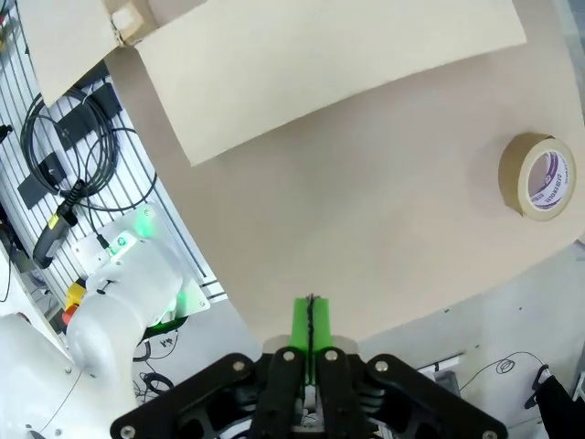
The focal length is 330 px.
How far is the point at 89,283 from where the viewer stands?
45.8 cm

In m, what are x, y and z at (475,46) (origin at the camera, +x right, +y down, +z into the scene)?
(0.158, -0.157, 0.220)

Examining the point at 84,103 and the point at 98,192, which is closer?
the point at 84,103

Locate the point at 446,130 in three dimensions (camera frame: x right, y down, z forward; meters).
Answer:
(0.185, -0.117, 0.353)

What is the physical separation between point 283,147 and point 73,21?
0.905 ft

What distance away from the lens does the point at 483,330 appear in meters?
1.573

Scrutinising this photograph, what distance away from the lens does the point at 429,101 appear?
34.1 centimetres

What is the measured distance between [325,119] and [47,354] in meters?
0.426

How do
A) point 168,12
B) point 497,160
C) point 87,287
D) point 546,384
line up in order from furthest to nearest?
1. point 546,384
2. point 87,287
3. point 497,160
4. point 168,12

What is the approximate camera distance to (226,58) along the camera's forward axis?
23.9 cm

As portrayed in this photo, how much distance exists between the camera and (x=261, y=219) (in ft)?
1.323

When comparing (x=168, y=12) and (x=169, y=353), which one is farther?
(x=169, y=353)

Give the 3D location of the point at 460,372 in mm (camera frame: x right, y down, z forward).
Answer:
(1036, 900, 1701)

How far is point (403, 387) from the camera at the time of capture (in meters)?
0.087

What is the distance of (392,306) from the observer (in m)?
0.450

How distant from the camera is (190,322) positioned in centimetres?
155.2

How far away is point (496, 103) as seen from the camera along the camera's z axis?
33.4cm

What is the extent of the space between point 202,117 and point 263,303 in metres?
0.279

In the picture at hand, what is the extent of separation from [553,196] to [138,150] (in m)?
0.659

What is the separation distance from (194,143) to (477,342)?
191.8cm

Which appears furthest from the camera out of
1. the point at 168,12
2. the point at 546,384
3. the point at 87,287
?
the point at 546,384

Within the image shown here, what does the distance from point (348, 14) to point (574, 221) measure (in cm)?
47.2
